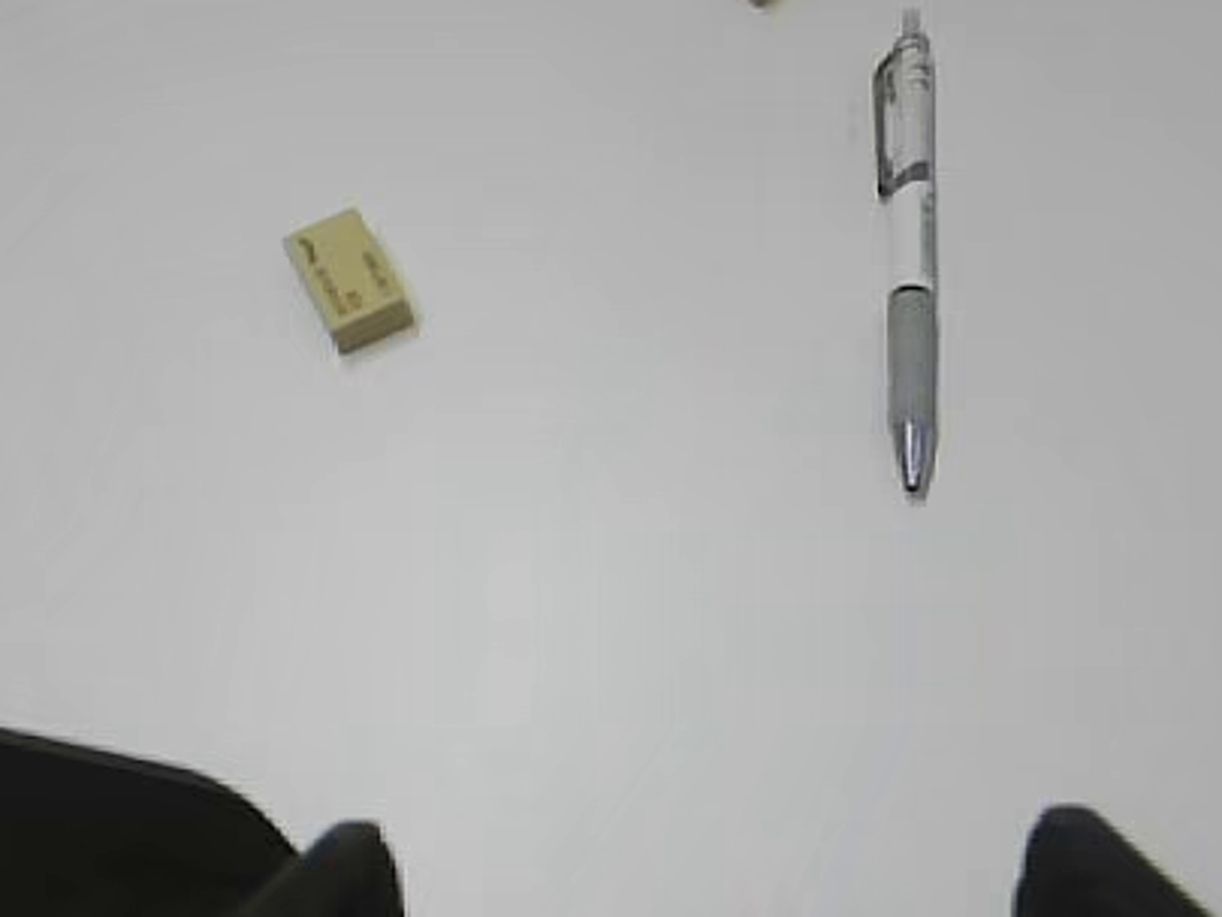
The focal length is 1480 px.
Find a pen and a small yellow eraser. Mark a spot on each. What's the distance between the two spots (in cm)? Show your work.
Pen: at (900, 85), depth ≈ 39.9 cm
Small yellow eraser: at (351, 282), depth ≈ 37.7 cm
Gap in the image plane ≈ 15.3 cm
Depth gap = 39.9 - 37.7 = 2.2 cm
Total distance = √(gap in the image plane² + depth gap²) = √(15.3² + 2.2²) = 15.5 cm
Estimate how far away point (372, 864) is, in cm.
10.8
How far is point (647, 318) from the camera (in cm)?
38.3
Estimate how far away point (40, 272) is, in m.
0.394
